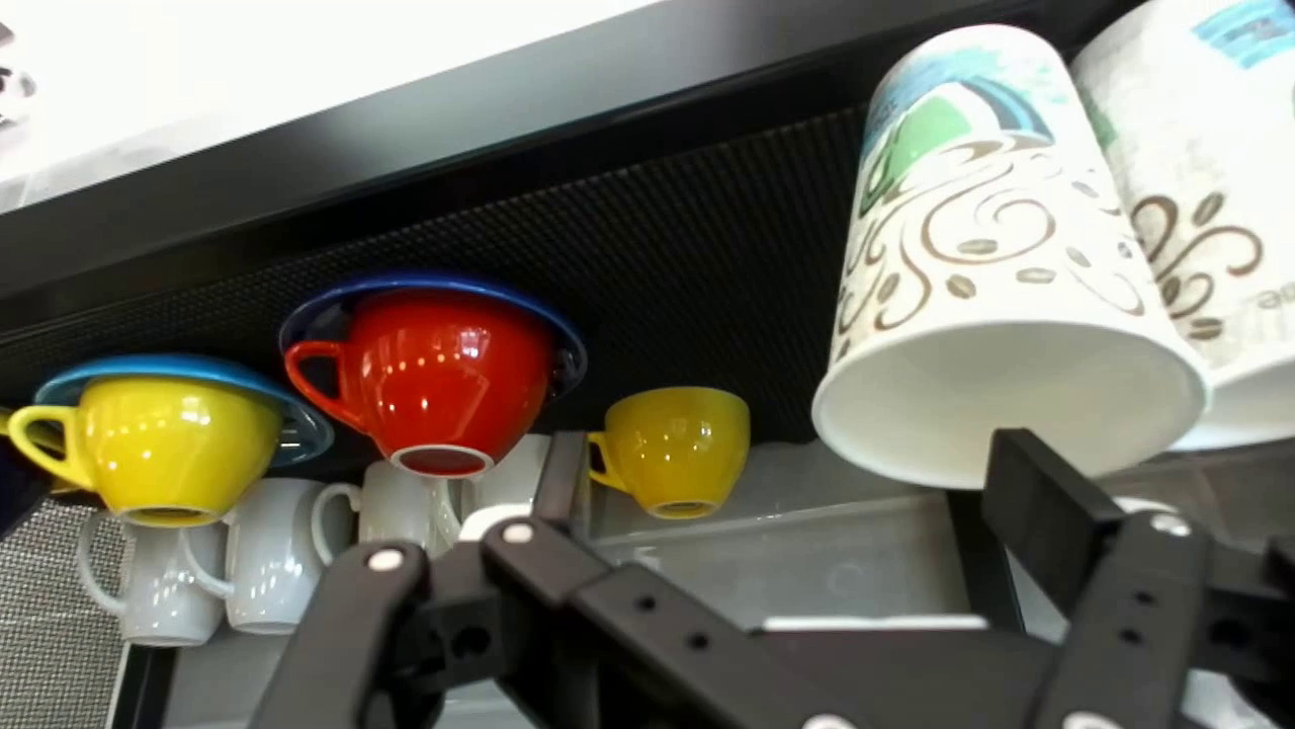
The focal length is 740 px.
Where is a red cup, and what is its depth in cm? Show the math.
Location: (445, 375)
Endpoints: (361, 312), (523, 435)
Span in pixels = sqrt((523 - 361)^2 + (435 - 312)^2) = 203 px
Real span: about 8.5 cm
Distance = focal length * real span / span in pixels = 740 * 8.5 / 203 = 31.0 cm
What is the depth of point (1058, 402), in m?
0.190
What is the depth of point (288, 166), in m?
0.283
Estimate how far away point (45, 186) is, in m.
0.963
